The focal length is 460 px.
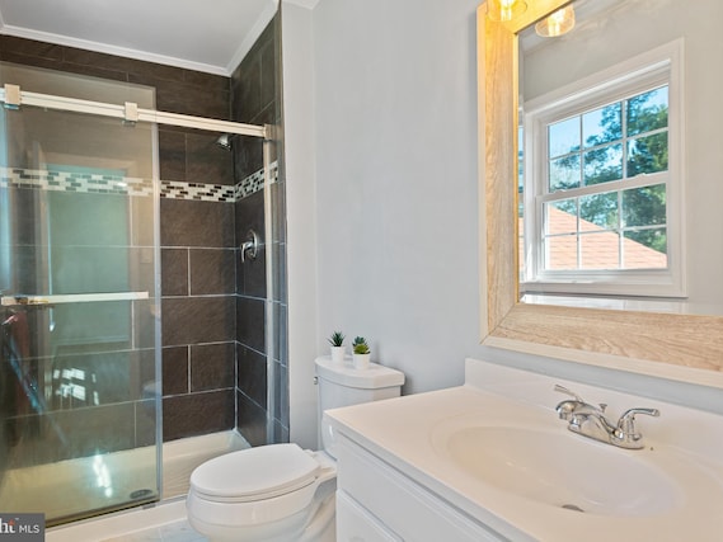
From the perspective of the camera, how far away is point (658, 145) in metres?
0.92

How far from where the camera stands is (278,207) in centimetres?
236

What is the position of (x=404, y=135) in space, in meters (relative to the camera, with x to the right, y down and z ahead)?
(0.15, -0.49, 1.65)

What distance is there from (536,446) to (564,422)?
0.08m

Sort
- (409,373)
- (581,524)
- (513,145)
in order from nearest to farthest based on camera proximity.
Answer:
1. (581,524)
2. (513,145)
3. (409,373)

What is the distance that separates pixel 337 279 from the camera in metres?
2.14

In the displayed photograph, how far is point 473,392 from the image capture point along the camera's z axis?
1271mm

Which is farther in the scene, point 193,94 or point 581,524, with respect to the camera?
point 193,94

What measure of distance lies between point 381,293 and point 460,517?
3.69 feet

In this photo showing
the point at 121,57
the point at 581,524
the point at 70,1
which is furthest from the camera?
the point at 121,57

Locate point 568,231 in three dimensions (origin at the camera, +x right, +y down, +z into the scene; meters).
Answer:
(0.50, -0.10, 1.12)

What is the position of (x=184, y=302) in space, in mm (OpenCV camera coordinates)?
(-1138, 205, 2977)

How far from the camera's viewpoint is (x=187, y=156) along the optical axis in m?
2.99

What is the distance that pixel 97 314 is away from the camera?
6.90 feet

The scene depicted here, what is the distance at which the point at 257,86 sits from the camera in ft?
8.86

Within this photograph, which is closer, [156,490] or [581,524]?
[581,524]

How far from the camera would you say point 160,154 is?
2896 mm

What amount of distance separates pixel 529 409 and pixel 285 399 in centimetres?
148

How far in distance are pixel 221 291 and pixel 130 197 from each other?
1083 mm

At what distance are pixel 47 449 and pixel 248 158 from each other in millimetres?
1828

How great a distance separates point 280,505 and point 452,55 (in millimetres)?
1515

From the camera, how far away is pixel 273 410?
2.47m

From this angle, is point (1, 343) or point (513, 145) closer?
point (513, 145)
